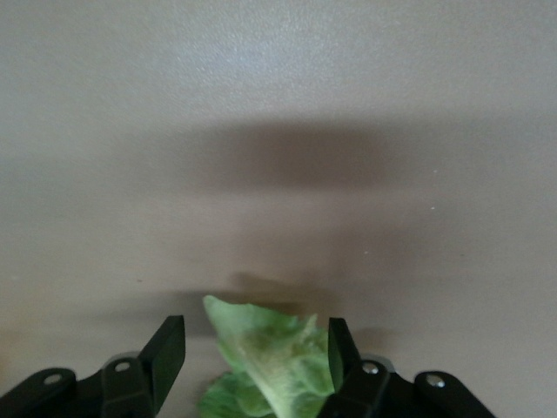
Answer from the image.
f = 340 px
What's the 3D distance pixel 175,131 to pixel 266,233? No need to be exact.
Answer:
62 mm
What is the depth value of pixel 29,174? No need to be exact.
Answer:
159 mm
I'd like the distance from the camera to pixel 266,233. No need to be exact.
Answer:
160 mm
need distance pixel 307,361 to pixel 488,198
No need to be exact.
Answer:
112 mm
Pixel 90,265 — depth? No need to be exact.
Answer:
172 mm
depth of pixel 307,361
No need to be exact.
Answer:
160 mm
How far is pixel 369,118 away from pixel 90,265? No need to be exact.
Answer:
154 mm
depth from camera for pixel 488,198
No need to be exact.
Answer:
148 mm
